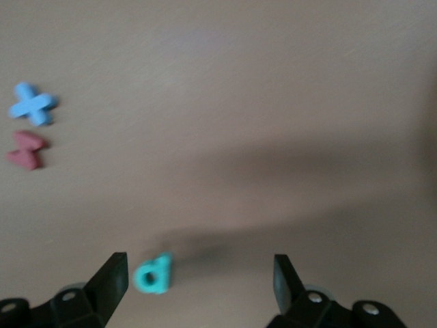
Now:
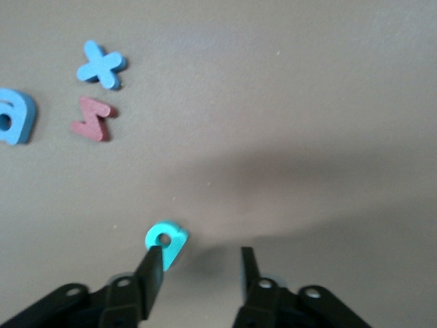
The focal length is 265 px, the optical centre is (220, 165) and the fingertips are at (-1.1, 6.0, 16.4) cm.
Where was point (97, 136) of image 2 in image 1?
[29, 165]
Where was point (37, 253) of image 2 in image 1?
out of view
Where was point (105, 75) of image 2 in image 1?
[35, 114]
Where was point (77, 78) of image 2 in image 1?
[8, 116]
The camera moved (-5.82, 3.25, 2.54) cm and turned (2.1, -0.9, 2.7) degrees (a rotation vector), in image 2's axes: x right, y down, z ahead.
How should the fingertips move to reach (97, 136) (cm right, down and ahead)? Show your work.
Same point in image 1: (29, 165)
Lens distortion: small
With the camera's turn undone = (29, 165) rotated by (-2.1, 0.9, -2.7) degrees = (35, 183)
Shift in x = 35 − 97 = -62 px
Pixels from centre = 35 − 220 = -185 px
Depth = (focal length × move right − pixels from centre × move ahead) / shift = (265 × (-5.82) − (-185) × 2.54) / (-62) = (-1542.3 − (-469.9)) / (-62) = -1072.4 / (-62) = 17.3 cm
Right of the camera = (x − centre x) × depth / focal length = (97 − 220) × 17.3 / 265 = -8.0 cm
Down from the camera = (y − centre y) × depth / focal length = (136 − 165) × 17.3 / 265 = -1.9 cm
Offset = (right, down, depth) − fingertips = (-8.0, -1.9, 17.3) − (-1.1, 6.0, 16.4) = (-6.9, -7.9, 0.9) cm
Would closing now pinch that exact spot? no
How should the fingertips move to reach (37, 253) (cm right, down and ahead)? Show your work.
Same point in image 1: out of view, so can't triangulate
Depth ≈ 19.1 cm
Right of the camera ≈ -13.4 cm
Down from the camera ≈ 6.5 cm
Offset = (right, down, depth) − fingertips = (-13.4, 6.5, 19.1) − (-1.1, 6.0, 16.4) = (-12.3, 0.5, 2.7) cm
Would closing now pinch that exact spot? no
